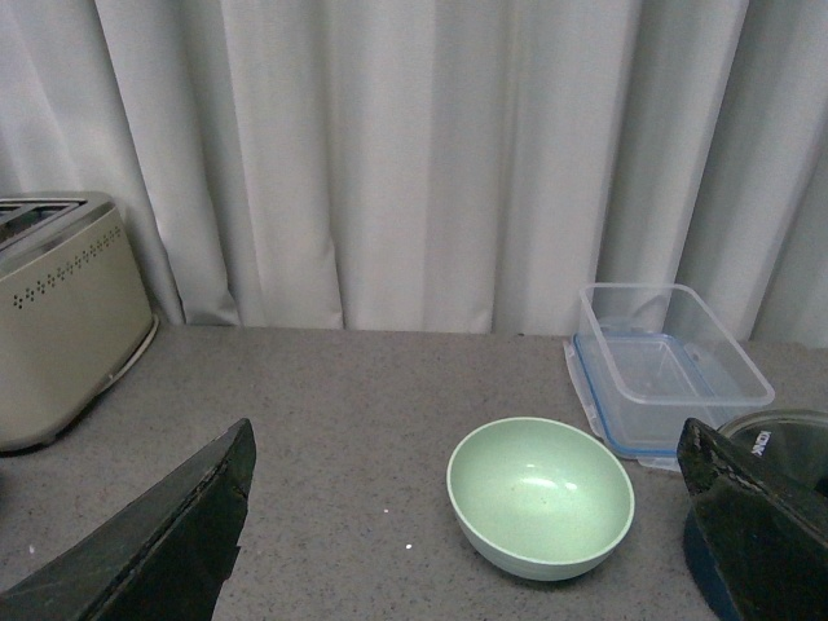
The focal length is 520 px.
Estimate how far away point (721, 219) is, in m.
0.597
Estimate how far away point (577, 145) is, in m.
0.543
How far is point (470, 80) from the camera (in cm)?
51.5
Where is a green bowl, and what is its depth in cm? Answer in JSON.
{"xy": [541, 498], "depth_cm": 42.6}
